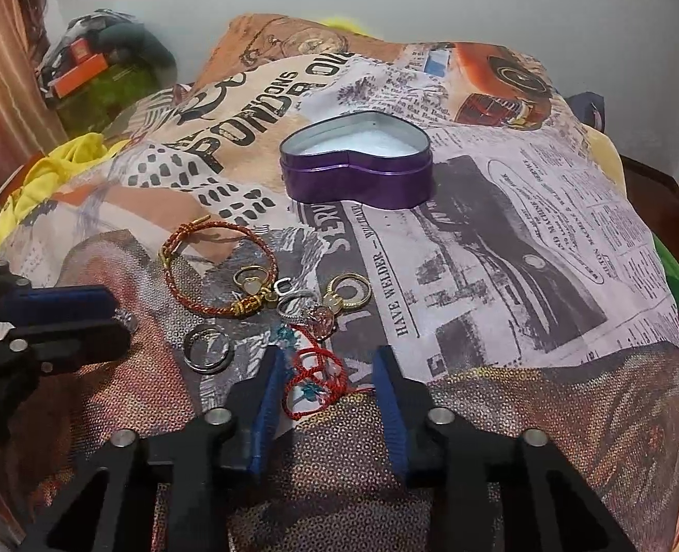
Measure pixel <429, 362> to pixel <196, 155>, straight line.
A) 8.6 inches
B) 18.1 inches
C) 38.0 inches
A
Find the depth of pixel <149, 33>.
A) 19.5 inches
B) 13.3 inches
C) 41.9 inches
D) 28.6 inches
C
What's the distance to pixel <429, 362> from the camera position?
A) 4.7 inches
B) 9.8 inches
A
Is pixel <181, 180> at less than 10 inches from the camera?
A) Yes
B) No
A
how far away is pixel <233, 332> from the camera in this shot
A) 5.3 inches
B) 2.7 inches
A
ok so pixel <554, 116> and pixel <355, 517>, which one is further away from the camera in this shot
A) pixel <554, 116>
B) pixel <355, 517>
A
